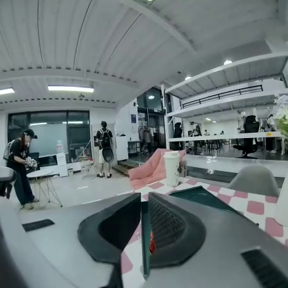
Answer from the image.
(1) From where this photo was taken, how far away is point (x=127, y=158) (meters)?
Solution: That's 4.566 m.
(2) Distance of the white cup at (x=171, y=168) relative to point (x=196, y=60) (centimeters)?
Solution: Straight line: 244.4 cm.
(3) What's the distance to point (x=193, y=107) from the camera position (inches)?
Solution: Depth: 50.4 in.
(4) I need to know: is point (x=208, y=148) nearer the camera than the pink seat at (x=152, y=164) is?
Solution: no
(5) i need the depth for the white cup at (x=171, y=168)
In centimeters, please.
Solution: 51.1 cm, roughly.
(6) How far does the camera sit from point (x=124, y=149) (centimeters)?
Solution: I'd estimate 431.2 cm.
